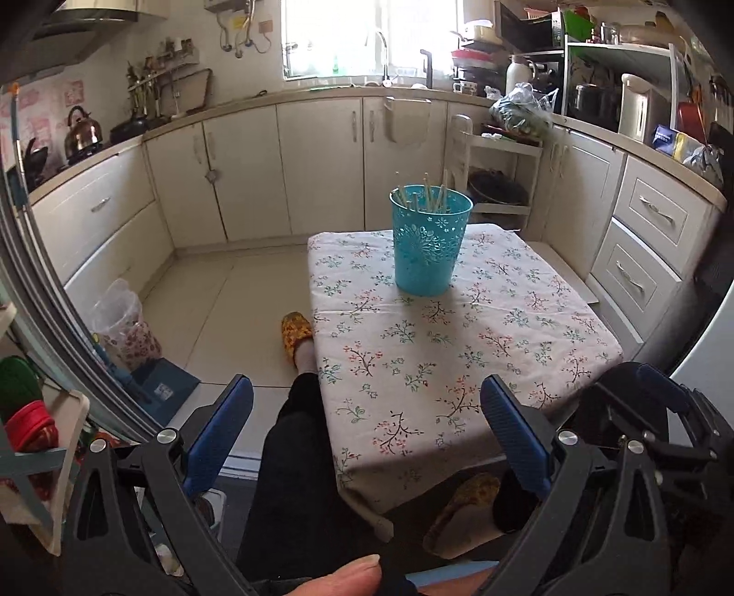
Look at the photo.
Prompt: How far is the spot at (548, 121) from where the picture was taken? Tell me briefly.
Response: Around 750 mm.

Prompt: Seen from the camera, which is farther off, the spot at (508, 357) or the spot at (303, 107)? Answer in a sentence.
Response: It's the spot at (303, 107).

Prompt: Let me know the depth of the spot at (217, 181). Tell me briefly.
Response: 1138 mm from the camera.

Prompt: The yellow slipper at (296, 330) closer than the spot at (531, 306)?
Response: No.

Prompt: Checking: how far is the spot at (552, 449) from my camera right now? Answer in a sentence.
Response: It's 60 mm away.

